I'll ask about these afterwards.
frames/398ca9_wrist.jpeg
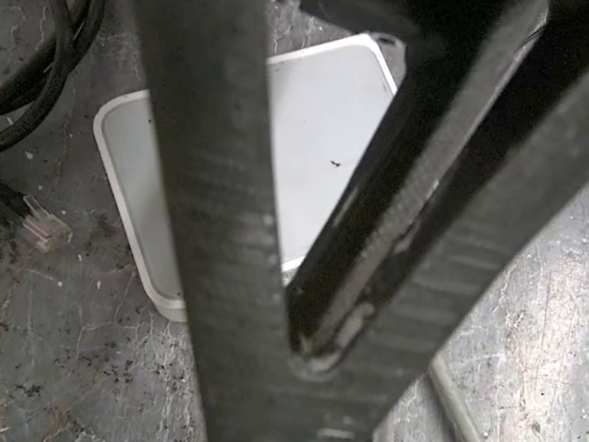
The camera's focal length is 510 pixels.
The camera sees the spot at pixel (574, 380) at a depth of 182 millimetres.
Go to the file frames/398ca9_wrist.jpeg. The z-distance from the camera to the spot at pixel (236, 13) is 45 millimetres.
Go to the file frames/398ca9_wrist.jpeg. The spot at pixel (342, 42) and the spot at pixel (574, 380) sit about 145 millimetres from each other.
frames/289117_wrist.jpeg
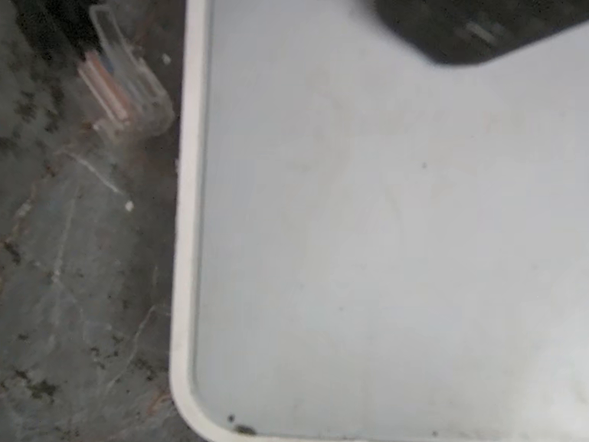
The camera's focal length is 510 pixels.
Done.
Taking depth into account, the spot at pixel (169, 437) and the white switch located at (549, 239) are 73 millimetres apart.
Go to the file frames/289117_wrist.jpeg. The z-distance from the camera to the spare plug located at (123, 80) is 85 millimetres.
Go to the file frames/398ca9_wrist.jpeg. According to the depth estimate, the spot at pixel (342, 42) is 195 millimetres from the camera.
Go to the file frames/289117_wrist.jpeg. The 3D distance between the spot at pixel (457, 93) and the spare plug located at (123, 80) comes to 51 millimetres.
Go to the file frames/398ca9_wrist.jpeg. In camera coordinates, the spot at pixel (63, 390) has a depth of 177 millimetres.
